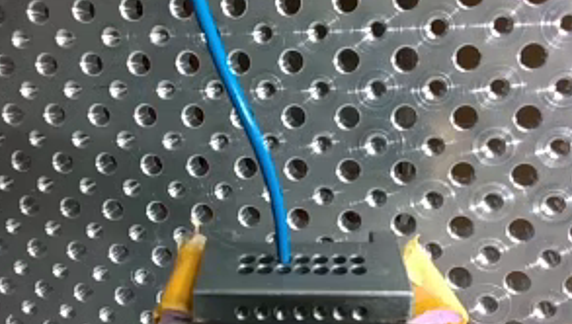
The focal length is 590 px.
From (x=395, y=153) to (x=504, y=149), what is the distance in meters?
0.04

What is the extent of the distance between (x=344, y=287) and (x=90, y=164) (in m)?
0.17

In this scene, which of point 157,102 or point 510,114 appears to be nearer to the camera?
point 510,114

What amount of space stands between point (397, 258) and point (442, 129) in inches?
3.88

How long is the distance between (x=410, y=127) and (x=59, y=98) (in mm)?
140

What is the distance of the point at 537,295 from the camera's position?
8.32 inches

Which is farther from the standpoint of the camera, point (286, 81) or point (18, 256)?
point (18, 256)

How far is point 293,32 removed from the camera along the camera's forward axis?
8.20 inches

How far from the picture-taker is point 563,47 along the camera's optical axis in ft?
0.62

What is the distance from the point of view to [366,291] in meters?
0.11

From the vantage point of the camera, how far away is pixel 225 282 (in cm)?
11.2

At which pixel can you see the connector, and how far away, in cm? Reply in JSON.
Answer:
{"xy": [303, 291], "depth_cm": 10.8}

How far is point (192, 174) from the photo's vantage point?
0.23m

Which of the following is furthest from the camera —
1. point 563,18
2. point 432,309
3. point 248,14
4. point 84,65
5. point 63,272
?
point 63,272

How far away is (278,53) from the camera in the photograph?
212 mm

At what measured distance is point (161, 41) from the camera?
223 millimetres

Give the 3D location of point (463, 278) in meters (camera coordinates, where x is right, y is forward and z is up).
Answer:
(0.067, 0.219, -0.044)

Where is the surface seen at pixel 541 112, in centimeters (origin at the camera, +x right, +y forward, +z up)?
(8.5, 19.5, 1.6)
